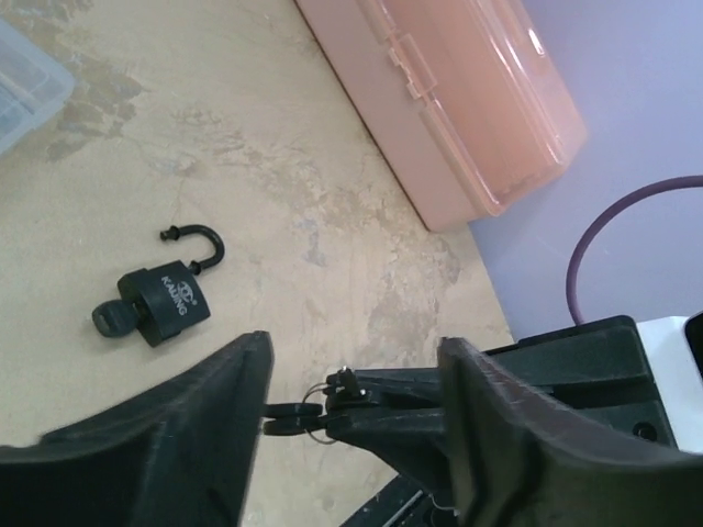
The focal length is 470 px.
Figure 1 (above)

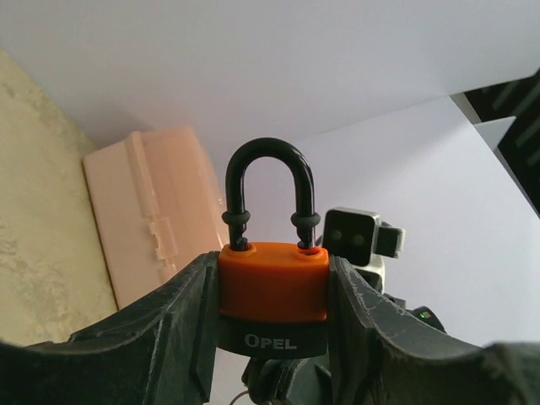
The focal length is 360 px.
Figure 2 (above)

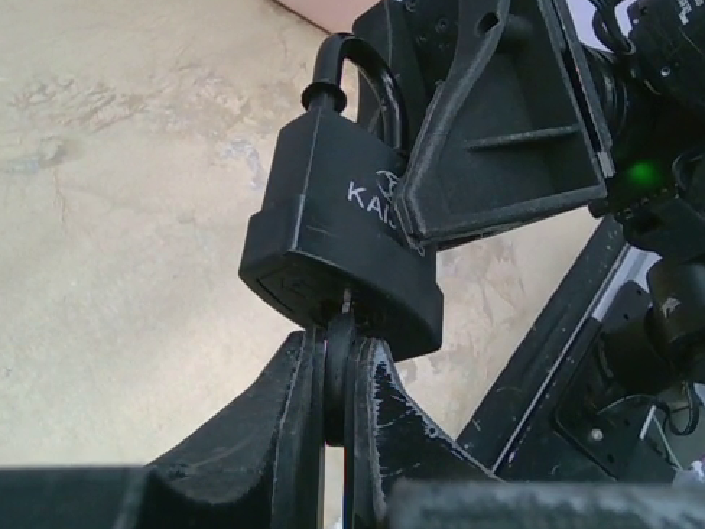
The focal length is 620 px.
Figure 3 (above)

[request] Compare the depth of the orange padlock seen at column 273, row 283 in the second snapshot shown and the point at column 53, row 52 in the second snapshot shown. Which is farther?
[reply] The point at column 53, row 52 in the second snapshot shown
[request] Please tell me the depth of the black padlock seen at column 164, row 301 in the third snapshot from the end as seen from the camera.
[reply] 14.0 inches
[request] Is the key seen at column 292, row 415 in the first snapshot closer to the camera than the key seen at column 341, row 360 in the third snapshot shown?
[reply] No
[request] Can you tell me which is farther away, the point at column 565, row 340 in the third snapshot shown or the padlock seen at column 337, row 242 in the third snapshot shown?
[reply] The point at column 565, row 340 in the third snapshot shown
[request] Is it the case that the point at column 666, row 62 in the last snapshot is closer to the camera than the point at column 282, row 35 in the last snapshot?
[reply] Yes
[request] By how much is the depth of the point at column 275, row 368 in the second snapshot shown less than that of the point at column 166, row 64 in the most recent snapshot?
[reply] 15.2 inches
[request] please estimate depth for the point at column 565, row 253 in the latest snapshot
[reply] 23.7 inches
